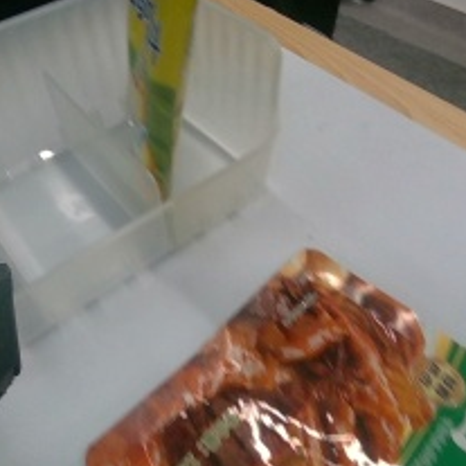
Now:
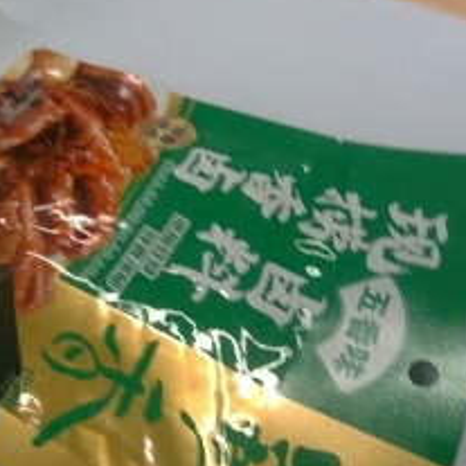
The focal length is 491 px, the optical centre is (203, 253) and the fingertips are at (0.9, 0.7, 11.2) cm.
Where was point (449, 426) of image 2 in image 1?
out of view
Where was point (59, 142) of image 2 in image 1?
[340, 368]
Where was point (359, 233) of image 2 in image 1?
out of view
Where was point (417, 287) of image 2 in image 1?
out of view
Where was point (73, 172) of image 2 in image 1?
[354, 406]
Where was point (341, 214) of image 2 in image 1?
out of view
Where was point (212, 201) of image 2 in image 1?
out of view
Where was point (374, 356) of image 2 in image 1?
out of view
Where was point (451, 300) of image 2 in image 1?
out of view
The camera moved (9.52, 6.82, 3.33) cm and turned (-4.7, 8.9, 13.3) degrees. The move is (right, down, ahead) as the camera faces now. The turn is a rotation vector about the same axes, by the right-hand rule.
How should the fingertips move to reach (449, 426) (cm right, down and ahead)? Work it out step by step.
In image 1: out of view, so can't triangulate
Estimated depth ≈ 13.4 cm
Right of the camera = (x - centre x) · depth / focal length = (449 - 203) · 13.4 / 491 = 6.7 cm
Down from the camera = (y - centre y) · depth / focal length = (426 - 253) · 13.4 / 491 = 4.7 cm
Offset = (right, down, depth) - fingertips = (6.7, 4.7, 13.4) - (0.9, 0.7, 11.2) = (5.8, 4.0, 2.2) cm
Would the fingertips close on that exact spot? no
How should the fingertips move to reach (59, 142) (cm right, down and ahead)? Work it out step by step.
In image 1: (340, 368)
Lens distortion: small
With the camera's turn undone = (340, 368) rotated by (4.7, -8.9, -13.3) degrees = (277, 299)
Disparity in x = 277 - 59 = 218 px
Pixels from centre = 277 - 203 = 74 px
Depth = (focal length · move right - pixels from centre · move ahead) / disparity = (491 · 9.52 - 74 · 3.33) / 218 = (4674.32 - 246.42) / 218 = 4427.9 / 218 = 20.3 cm
Right of the camera = (x - centre x) · depth / focal length = (59 - 203) · 20.3 / 491 = -6.0 cm
Down from the camera = (y - centre y) · depth / focal length = (142 - 253) · 20.3 / 491 = -4.6 cm
Offset = (right, down, depth) - fingertips = (-6.0, -4.6, 20.3) - (0.9, 0.7, 11.2) = (-6.9, -5.3, 9.1) cm
Would the fingertips close on that exact spot? no
